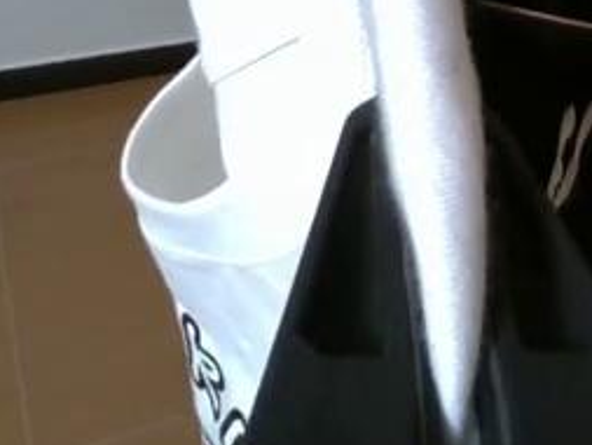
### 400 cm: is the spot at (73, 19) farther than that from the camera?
no

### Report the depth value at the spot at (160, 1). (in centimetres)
roughly 190.7 cm

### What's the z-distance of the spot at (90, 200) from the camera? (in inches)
roughly 67.5 in

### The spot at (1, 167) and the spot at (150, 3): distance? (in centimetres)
roughly 54.0 cm

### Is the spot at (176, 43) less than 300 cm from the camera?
yes

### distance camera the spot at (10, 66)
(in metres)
roughly 1.878 m

